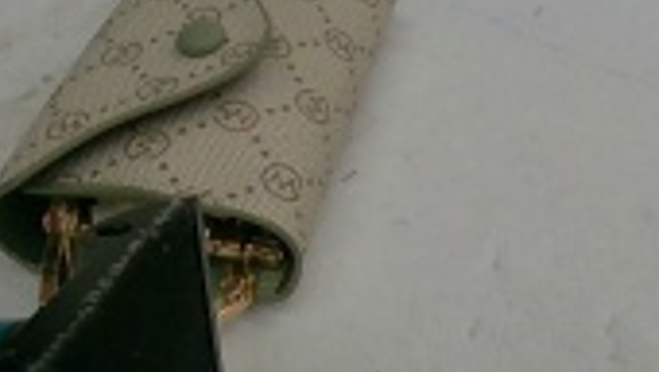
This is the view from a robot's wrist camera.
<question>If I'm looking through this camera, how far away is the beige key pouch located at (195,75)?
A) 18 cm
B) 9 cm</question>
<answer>A</answer>
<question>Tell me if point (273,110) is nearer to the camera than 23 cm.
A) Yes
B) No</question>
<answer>A</answer>
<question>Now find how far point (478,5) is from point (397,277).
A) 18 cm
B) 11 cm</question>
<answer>B</answer>
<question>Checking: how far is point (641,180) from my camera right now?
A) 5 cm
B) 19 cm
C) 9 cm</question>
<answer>B</answer>
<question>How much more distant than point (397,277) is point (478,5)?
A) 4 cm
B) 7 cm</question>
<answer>B</answer>
